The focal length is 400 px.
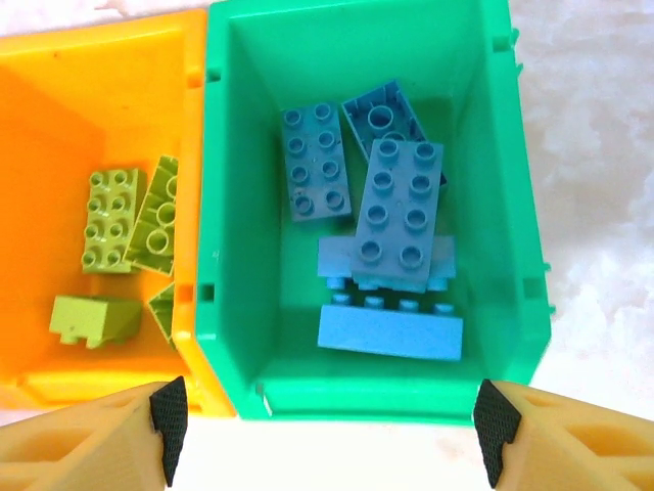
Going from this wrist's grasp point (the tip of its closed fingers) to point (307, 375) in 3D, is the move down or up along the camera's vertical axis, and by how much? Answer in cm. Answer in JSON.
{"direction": "down", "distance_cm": 1.9}

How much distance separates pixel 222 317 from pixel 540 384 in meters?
0.157

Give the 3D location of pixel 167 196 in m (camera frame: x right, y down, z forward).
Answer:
(-0.091, -0.030, 0.229)

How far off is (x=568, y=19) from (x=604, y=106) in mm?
55

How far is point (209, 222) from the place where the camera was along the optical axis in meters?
0.154

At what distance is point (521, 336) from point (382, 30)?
0.448 ft

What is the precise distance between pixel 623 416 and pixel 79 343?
0.799 feet

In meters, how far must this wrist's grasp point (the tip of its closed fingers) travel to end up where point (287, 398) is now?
0.089

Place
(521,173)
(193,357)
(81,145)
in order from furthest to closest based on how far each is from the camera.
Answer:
(81,145) > (193,357) > (521,173)

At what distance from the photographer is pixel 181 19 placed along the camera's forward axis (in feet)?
0.571

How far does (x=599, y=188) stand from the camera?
20.6cm

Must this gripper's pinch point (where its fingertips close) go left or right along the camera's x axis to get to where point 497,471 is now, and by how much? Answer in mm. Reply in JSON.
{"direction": "right", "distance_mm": 35}

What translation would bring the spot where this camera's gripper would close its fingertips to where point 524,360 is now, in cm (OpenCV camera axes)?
(6.8, 0.3, 4.5)

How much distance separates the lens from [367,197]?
17.3 cm

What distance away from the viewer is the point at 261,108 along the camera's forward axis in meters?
0.199

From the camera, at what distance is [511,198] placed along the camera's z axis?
13.7 cm

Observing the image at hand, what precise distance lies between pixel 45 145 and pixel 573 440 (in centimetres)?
26.1

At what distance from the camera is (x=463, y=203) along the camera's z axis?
195mm

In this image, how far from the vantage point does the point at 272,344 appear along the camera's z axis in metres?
0.202

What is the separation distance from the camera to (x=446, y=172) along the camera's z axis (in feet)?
0.694

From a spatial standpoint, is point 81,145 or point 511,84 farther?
point 81,145

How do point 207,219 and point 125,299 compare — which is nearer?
point 207,219

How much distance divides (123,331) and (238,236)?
0.346ft

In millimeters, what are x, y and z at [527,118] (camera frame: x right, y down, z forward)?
(110, -72, 219)

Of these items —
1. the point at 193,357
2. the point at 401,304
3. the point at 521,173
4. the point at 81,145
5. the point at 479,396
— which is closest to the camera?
the point at 479,396

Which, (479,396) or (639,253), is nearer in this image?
(479,396)

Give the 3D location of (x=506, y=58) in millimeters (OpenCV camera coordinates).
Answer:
(65, -70, 146)
